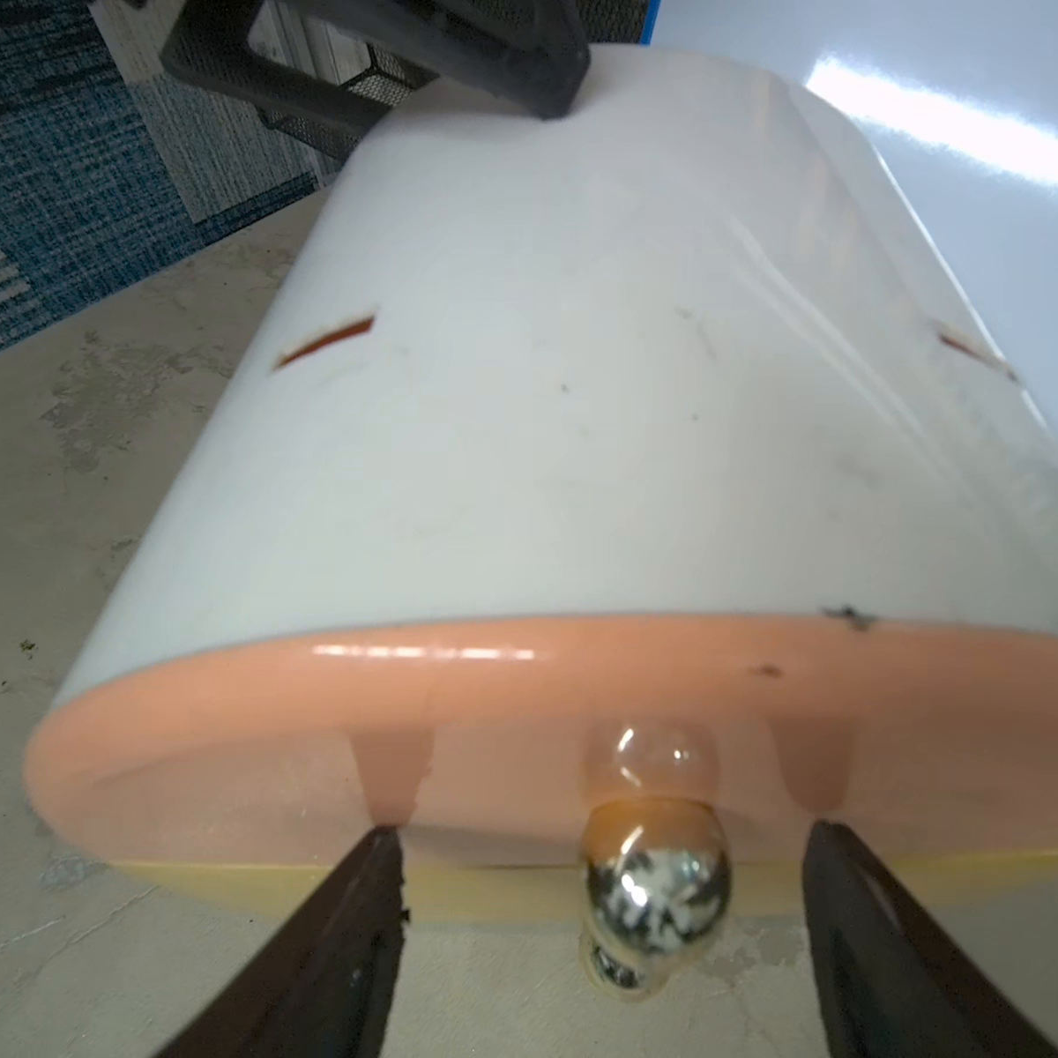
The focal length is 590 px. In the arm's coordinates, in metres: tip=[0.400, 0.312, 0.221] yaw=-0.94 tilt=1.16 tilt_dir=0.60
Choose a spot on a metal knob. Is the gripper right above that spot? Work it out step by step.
Metal knob: at (655, 850)
Where the gripper would land: (611, 863)
Gap right in the image ≈ 0.005 m
Gap up in the image ≈ -0.002 m
Image right, in the arm's axes = (cos(yaw), sin(yaw)) = (cos(-0.94), sin(-0.94)) = (0.590, -0.808)
Image up, in the arm's axes = (-sin(yaw), cos(yaw)) = (0.808, 0.590)
Move = gap right × image right + gap up × image up = 0.005 × (0.590, -0.808) + (-0.002) × (0.808, 0.590) = (0.001, -0.005) m
Goal = tip + move = (0.400, 0.312) + (0.001, -0.005) = (0.401, 0.307) m
Distance to move = √(0.001² + (-0.005)²) = 0.005 m
Lined up (within 0.02 m)? 0.005 < 0.02, so yes
